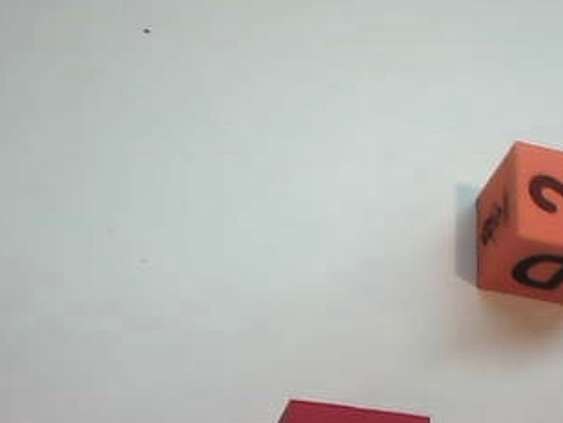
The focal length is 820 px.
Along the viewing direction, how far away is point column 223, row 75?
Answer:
Roughly 42.2 cm
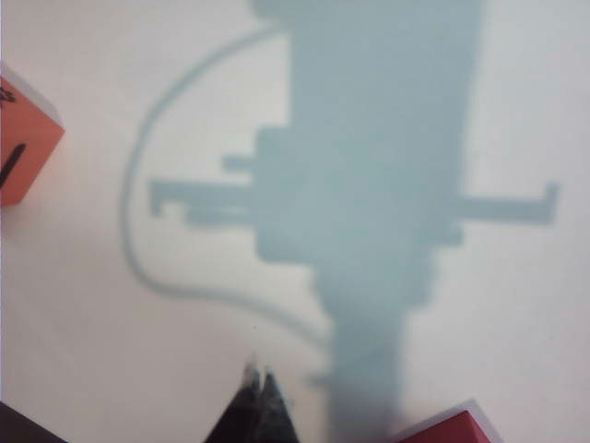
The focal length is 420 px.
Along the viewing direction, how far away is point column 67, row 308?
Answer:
Roughly 23.8 cm
